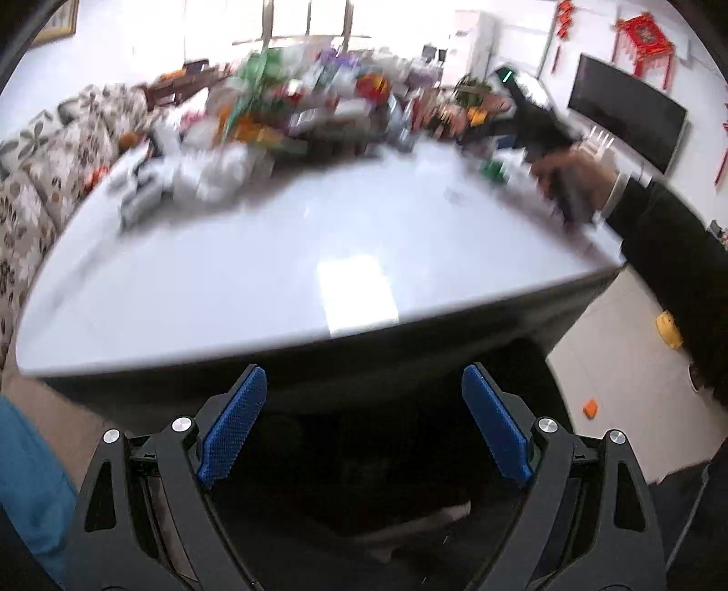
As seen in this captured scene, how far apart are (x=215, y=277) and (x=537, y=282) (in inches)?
9.37

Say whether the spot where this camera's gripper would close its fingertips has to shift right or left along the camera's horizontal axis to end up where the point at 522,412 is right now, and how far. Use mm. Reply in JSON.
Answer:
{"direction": "right", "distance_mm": 54}

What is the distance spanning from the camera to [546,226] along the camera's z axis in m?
0.256

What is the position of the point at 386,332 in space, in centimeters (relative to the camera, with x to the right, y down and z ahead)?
(1.2, 2.1, 16.3)

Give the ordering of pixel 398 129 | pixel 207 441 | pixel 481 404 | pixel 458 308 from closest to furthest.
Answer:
1. pixel 207 441
2. pixel 481 404
3. pixel 458 308
4. pixel 398 129

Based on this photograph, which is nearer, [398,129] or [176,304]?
[176,304]

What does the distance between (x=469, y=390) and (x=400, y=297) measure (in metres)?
0.075

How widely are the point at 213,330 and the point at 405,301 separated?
0.378 feet

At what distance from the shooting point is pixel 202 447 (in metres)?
0.064

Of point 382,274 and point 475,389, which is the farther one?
point 382,274

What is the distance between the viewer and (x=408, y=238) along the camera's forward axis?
0.683 feet

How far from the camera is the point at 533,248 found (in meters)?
0.223

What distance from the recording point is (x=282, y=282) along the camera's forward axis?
169 millimetres

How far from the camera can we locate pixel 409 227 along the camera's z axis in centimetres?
21.8

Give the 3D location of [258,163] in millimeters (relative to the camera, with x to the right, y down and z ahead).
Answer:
(-103, -127, 233)

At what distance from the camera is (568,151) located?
0.226 m

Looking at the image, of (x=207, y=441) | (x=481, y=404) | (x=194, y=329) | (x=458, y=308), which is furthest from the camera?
(x=458, y=308)

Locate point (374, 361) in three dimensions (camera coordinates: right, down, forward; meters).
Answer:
(0.005, 0.045, 0.190)

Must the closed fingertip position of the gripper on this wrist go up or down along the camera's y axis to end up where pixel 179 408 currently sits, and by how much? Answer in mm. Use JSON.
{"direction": "down", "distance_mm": 51}

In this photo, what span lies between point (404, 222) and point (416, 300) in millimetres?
81

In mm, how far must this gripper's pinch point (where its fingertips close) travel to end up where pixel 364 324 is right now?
32

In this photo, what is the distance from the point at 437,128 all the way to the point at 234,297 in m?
0.398

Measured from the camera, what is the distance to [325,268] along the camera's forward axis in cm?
18.0

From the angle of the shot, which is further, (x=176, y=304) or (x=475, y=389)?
(x=176, y=304)

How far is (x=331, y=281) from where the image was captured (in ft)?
0.569

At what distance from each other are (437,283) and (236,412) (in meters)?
0.142

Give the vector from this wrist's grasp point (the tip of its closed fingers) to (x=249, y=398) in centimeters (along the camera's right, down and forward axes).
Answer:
(-4.7, 0.7, -2.9)
